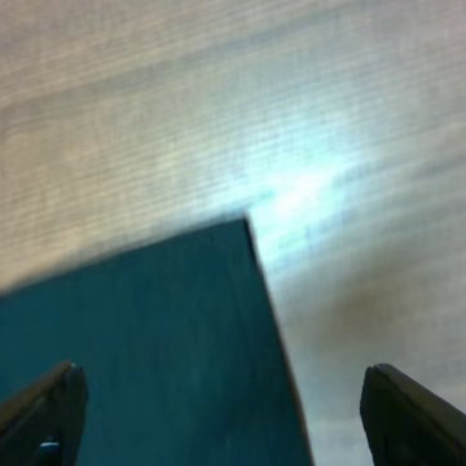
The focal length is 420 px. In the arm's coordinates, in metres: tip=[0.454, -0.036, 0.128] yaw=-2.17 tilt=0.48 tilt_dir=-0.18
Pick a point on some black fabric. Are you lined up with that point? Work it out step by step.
Black fabric: at (155, 316)
Going straight down, the gripper lands at: (277, 297)
Error right in the picture ≈ -0.071 m
Error up in the picture ≈ -0.013 m
Picture right, in the arm's axes = (cos(yaw), sin(yaw)) = (cos(-2.17), sin(-2.17)) = (-0.564, -0.826)
Picture up, in the arm's axes = (-sin(yaw), cos(yaw)) = (0.826, -0.564)
Move = error right × picture right + error up × picture up = -0.071 × (-0.564, -0.826) + (-0.013) × (0.826, -0.564) = (0.029, 0.066) m
Goal = tip + move = (0.454, -0.036) + (0.029, 0.066) = (0.483, 0.030) m
Distance to move = √(0.029² + 0.066²) = 0.072 m
Lined up (within 0.02 m)? 0.072 ≥ 0.02, so no
